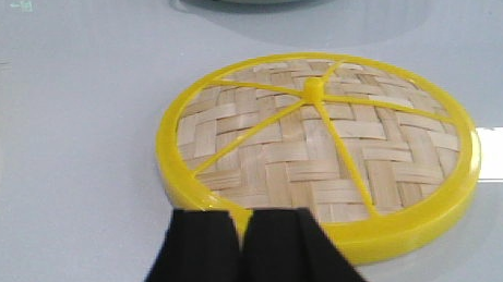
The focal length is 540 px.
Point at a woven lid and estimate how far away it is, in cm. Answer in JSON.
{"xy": [349, 138], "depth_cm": 34.4}
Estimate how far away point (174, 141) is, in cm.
37.5
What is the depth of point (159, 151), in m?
0.370
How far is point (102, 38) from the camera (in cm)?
56.8
